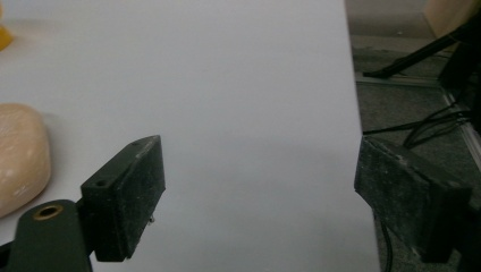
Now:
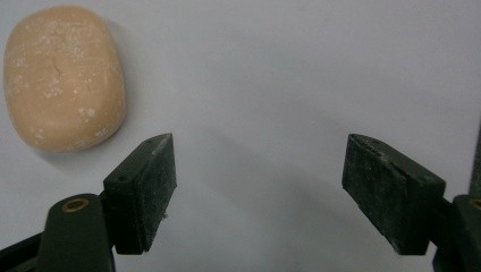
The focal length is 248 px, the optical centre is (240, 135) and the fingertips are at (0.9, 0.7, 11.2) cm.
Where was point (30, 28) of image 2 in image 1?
out of view
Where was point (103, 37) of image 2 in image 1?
[31, 118]
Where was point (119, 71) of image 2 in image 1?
[44, 140]
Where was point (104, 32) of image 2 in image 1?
[34, 115]
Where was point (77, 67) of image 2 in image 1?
[1, 140]
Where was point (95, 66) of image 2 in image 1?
[19, 136]
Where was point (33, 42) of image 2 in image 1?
out of view
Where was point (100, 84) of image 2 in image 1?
[22, 149]
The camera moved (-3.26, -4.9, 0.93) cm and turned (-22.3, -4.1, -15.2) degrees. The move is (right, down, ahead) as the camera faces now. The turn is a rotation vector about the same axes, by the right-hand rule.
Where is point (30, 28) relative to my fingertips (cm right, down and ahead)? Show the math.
In image 1: out of view, so can't triangulate
Depth ≈ 12.6 cm
Right of the camera = (x - centre x) × depth / focal length = (30 - 240) × 12.6 / 248 = -10.7 cm
Down from the camera = (y - centre y) × depth / focal length = (28 - 135) × 12.6 / 248 = -5.4 cm
From the fingertips = (right, down, depth) - fingertips = (-10.7, -5.4, 12.6) - (0.9, 0.7, 11.2) = (-11.6, -6.1, 1.4) cm
Between the fingers? no
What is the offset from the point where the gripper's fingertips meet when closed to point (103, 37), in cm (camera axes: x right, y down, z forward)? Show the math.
In image 1: (31, 118)
Lens distortion: small
With the camera's turn undone = (31, 118) rotated by (22.3, 4.1, 15.2) degrees = (56, -43)
Parallax in y = -43 - 37 = -80 px
Pixels from centre = -43 - 135 = -178 px
Depth = (focal length × move down - pixels from centre × move ahead) / parallax = (248 × (-4.9) - (-178) × 0.93) / (-80) = (-1215.2 - (-165.54)) / (-80) = -1049.66 / (-80) = 13.1 cm
Right of the camera = (x - centre x) × depth / focal length = (103 - 240) × 13.1 / 248 = -7.2 cm
Down from the camera = (y - centre y) × depth / focal length = (37 - 135) × 13.1 / 248 = -5.2 cm
From the fingertips = (right, down, depth) - fingertips = (-7.2, -5.2, 13.1) - (0.9, 0.7, 11.2) = (-8.1, -5.9, 1.9) cm
Between the fingers? no
